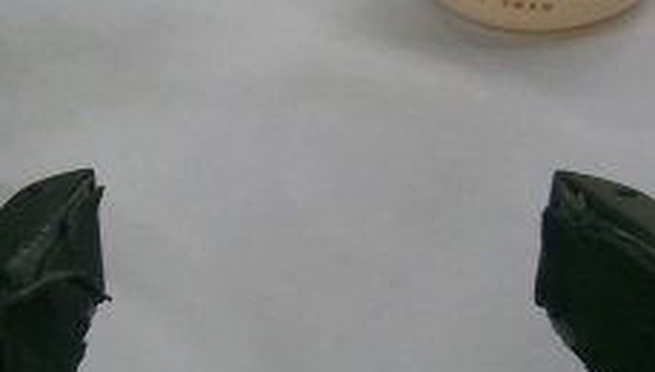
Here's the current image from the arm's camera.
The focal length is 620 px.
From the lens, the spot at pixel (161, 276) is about 21.8 centimeters away.
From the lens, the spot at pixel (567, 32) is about 25.5 centimeters away.
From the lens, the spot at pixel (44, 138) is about 26.7 centimeters away.
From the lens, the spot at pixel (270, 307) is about 20.4 centimeters away.
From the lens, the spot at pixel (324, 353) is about 19.3 centimeters away.
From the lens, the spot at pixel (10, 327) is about 6.6 centimeters away.
